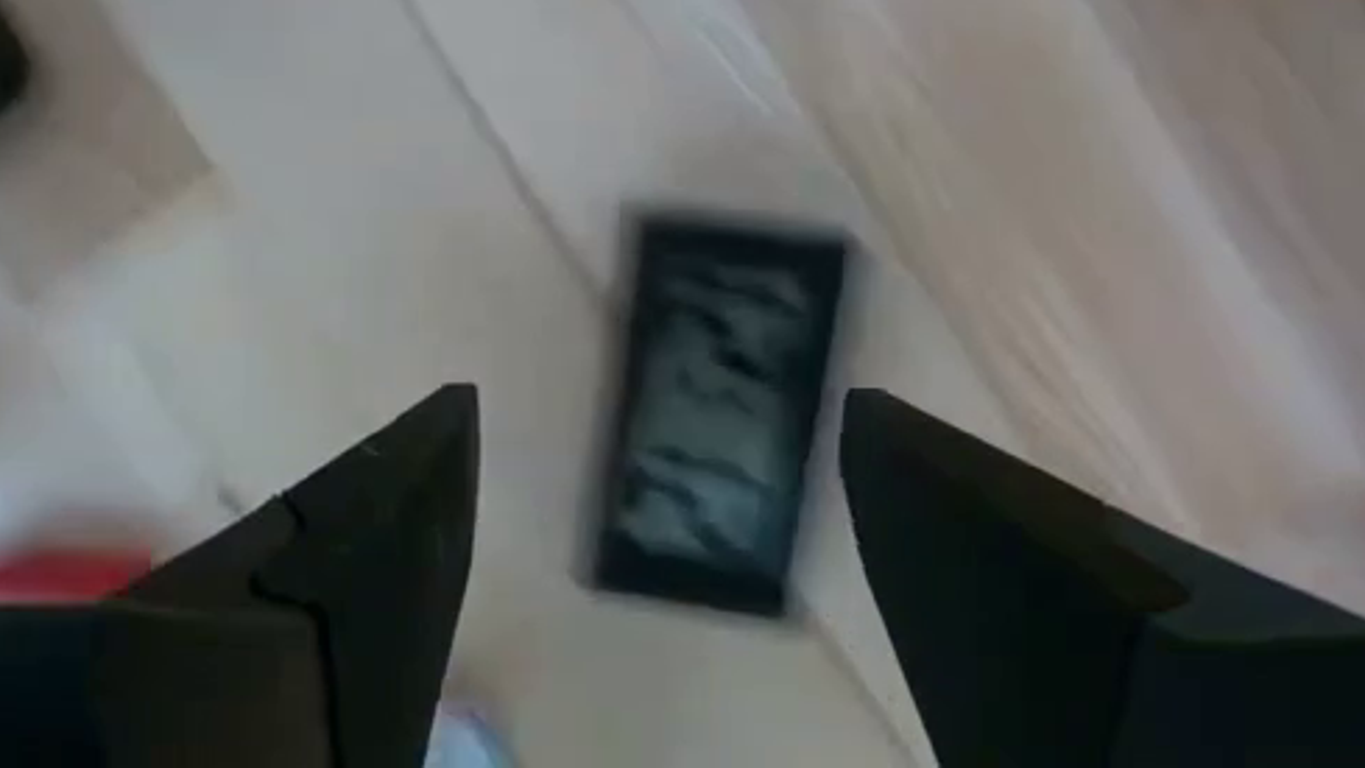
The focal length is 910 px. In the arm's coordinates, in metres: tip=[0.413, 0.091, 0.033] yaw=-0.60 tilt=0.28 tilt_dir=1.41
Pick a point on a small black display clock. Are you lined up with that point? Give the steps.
Small black display clock: at (715, 411)
Going straight down, the gripper lands at: (671, 371)
Offset right in the image ≈ 0.007 m
Offset up in the image ≈ -0.006 m
Image right, in the arm's axes = (cos(yaw), sin(yaw)) = (cos(-0.60), sin(-0.60)) = (0.825, -0.565)
Image up, in the arm's axes = (-sin(yaw), cos(yaw)) = (0.565, 0.825)
Move = offset right × image right + offset up × image up = 0.007 × (0.825, -0.565) + (-0.006) × (0.565, 0.825) = (0.002, -0.009) m
Goal = tip + move = (0.413, 0.091) + (0.002, -0.009) = (0.415, 0.082) m
Length of the move = √(0.002² + (-0.009)²) = 0.009 m
Lined up (within 0.02 m)? 0.009 < 0.02, so yes
